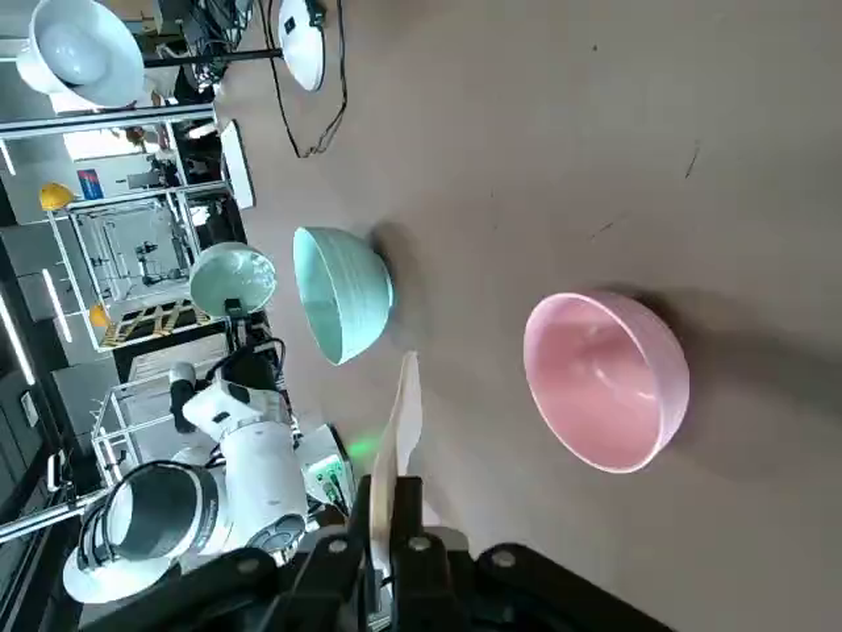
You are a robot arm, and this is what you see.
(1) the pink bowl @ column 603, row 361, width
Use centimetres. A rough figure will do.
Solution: 11
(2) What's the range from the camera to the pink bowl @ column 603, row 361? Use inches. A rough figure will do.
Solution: 14
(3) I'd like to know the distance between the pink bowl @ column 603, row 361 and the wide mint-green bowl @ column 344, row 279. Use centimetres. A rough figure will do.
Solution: 36
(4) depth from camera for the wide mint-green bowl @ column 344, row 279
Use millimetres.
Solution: 628
